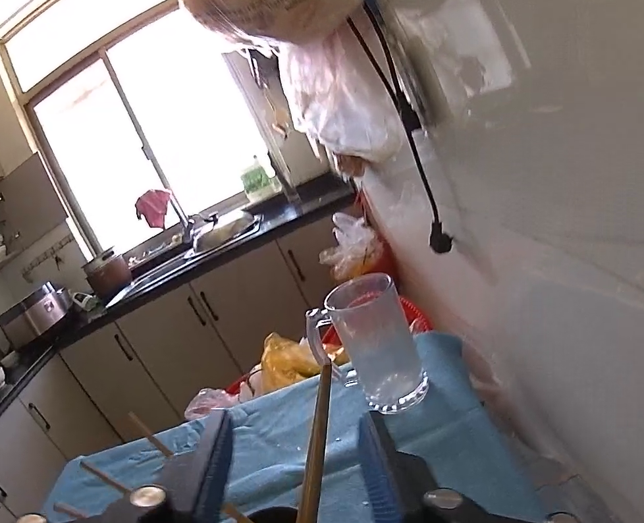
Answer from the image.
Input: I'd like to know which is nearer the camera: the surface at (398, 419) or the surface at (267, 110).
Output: the surface at (398, 419)
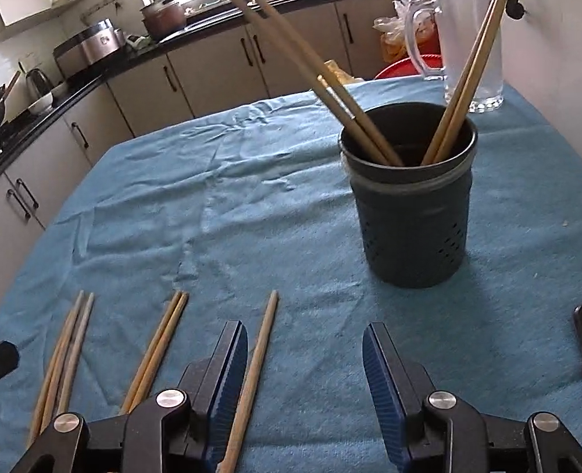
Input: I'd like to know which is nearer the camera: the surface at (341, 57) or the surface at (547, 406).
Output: the surface at (547, 406)
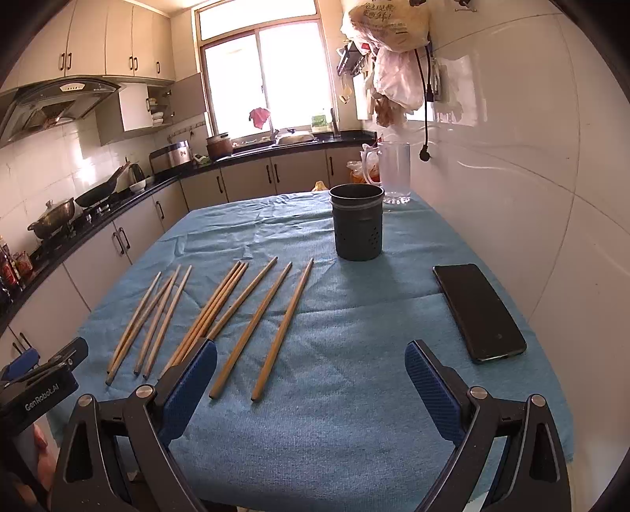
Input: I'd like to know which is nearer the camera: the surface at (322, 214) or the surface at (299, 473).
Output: the surface at (299, 473)
